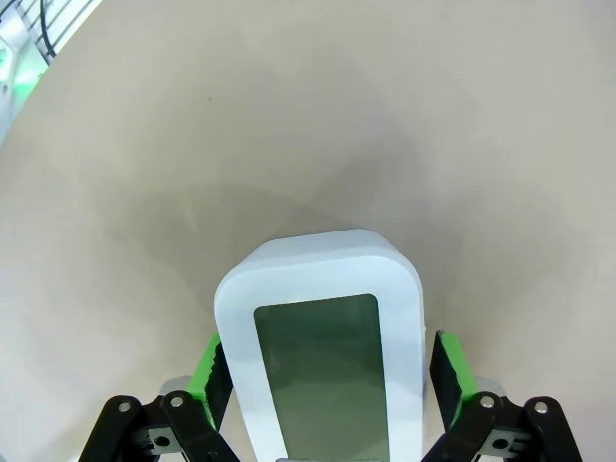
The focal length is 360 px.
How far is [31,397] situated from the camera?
192 millimetres

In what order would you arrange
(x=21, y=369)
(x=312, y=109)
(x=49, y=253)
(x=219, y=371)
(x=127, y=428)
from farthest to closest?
(x=21, y=369) > (x=49, y=253) > (x=312, y=109) > (x=219, y=371) > (x=127, y=428)

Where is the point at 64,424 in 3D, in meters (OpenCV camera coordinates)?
(-0.178, 0.140, 0.193)

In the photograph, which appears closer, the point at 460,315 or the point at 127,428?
the point at 127,428

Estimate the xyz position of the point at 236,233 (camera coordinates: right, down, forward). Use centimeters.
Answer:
(-3.1, 0.1, 15.5)

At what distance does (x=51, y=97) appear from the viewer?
0.151 m

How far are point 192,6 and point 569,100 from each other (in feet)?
0.595

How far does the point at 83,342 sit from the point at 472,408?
19.9 cm

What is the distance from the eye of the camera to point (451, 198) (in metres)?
0.145

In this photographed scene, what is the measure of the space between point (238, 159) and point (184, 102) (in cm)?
3.6

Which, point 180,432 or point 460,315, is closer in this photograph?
point 180,432

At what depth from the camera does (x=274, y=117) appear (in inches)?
5.71

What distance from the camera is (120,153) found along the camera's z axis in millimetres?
153

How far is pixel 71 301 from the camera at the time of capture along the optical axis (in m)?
0.171

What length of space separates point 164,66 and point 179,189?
5.8 cm

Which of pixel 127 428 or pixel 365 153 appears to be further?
pixel 365 153

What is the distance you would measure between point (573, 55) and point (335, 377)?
0.595 ft

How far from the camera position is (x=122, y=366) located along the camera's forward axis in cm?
17.5

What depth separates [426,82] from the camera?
0.137 meters

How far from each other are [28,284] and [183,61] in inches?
6.32

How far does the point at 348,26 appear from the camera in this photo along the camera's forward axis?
0.136 metres

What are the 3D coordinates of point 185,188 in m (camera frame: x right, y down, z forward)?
(-0.054, -0.019, 0.154)

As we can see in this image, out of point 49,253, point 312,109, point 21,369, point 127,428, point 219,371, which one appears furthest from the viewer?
point 21,369
